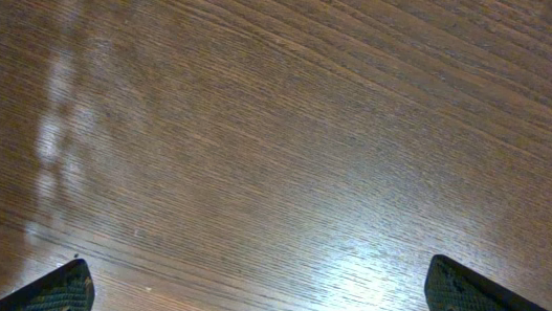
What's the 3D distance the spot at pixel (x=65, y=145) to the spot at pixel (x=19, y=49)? roughly 52 mm
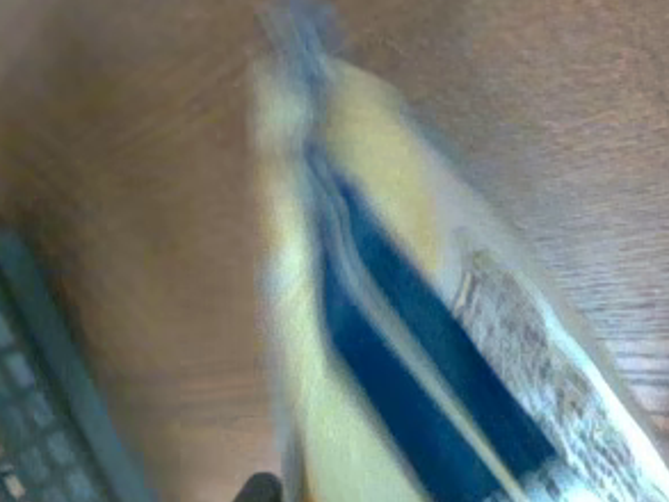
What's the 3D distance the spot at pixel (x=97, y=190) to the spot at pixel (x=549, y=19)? roughly 340 mm
